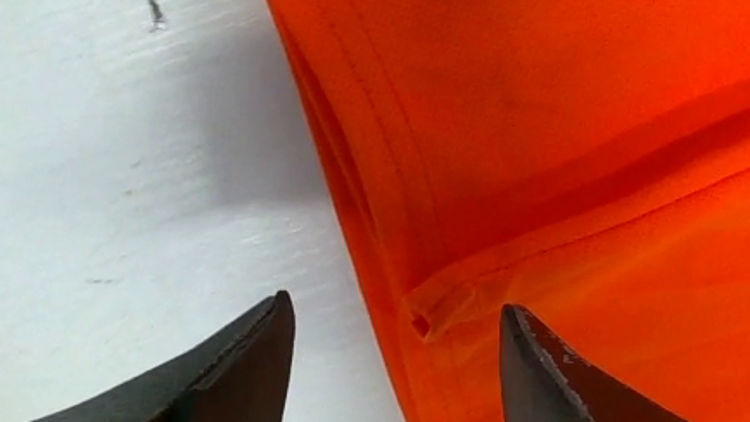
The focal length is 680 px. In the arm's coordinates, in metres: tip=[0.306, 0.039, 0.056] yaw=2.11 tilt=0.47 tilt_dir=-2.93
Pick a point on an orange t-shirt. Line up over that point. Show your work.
Orange t-shirt: pixel (638, 71)
Where the gripper would land: (380, 248)
Error right in the image: about 0.070 m
Error up in the image: about 0.043 m
Image right, in the arm's axes = (cos(yaw), sin(yaw)) = (cos(2.11), sin(2.11)) = (-0.513, 0.858)
Image up, in the arm's axes = (-sin(yaw), cos(yaw)) = (-0.858, -0.513)
Move = error right * image right + error up * image up = 0.070 * (-0.513, 0.858) + 0.043 * (-0.858, -0.513) = (-0.073, 0.038) m
Goal = tip + move = (0.306, 0.039) + (-0.073, 0.038) = (0.233, 0.077) m
Length of the move = sqrt((-0.073)^2 + 0.038^2) = 0.082 m
Lined up before the move (within 0.02 m)? 0.082 >= 0.02, so no
